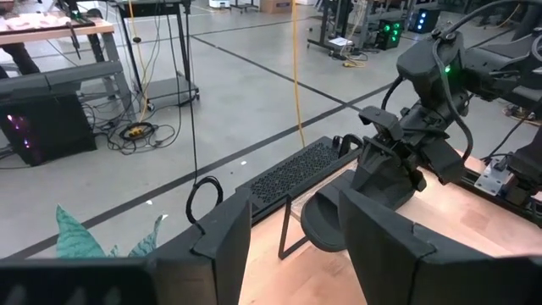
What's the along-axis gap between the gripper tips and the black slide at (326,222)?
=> 24.3 cm.
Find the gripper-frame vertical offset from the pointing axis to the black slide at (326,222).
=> 17.1 cm down.
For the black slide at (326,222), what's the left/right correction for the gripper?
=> 6.6 cm right.
